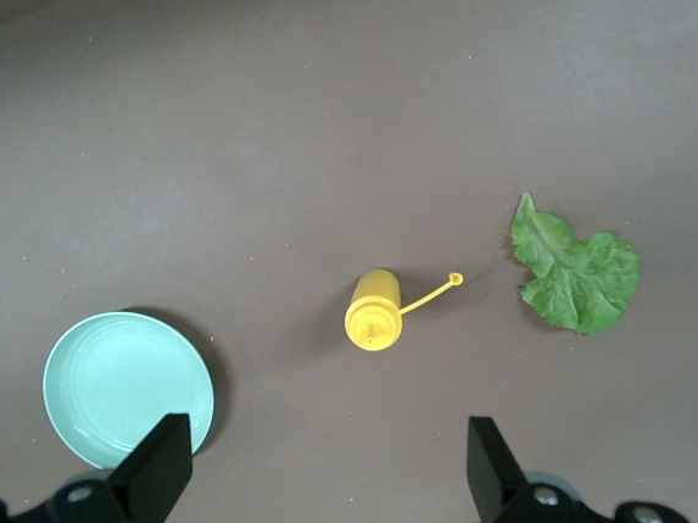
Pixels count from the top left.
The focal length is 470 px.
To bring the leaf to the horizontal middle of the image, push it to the left.
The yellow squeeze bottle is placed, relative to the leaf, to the left in this shot.
